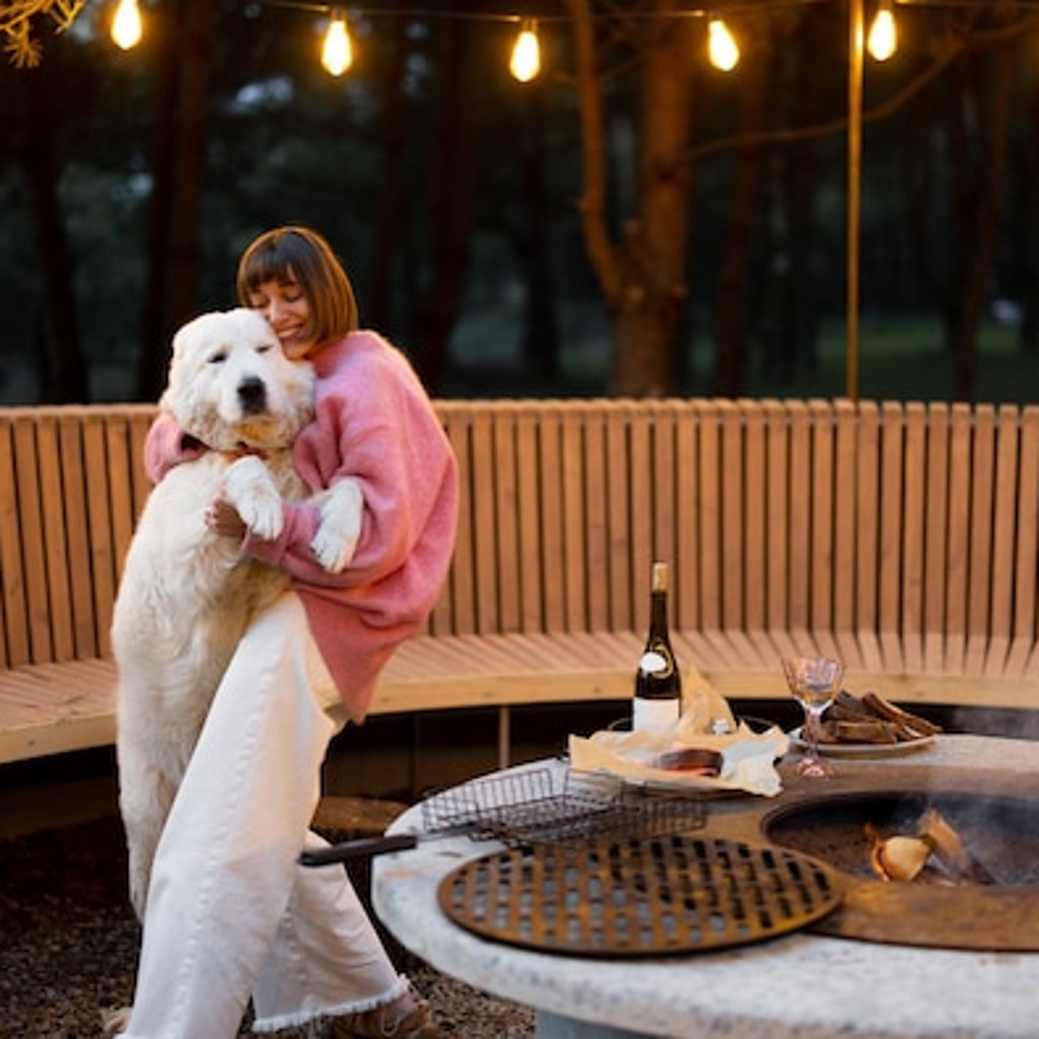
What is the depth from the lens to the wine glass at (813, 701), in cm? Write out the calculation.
Edges: (813, 657), (813, 777)
Actual size across the view ≈ 23.1 cm
Size in pixels = 777 − 657 = 120 px
Focal length ≈ 2000 px
Depth = focal length × actual size / size in pixels = 2000 × 23.1 / 120 = 385.0 cm
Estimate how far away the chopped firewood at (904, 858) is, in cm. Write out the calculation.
Edges: (870, 856), (931, 856)
Actual size across the view ≈ 10.7 cm
Size in pixels = 931 − 870 = 61 px
Depth = focal length × actual size / size in pixels = 2000 × 10.7 / 61 = 350.8 cm
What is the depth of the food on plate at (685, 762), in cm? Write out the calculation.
Edges: (657, 757), (722, 765)
Actual size across the view ≈ 12.2 cm
Size in pixels = √((722 − 657)² + (765 − 757)²) = 65 px
Depth = focal length × actual size / size in pixels = 2000 × 12.2 / 65 = 375.4 cm
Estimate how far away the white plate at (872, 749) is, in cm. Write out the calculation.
Edges: (788, 744), (935, 744)
Actual size across the view ≈ 29.0 cm
Size in pixels = 935 − 788 = 147 px
Depth = focal length × actual size / size in pixels = 2000 × 29.0 / 147 = 394.6 cm
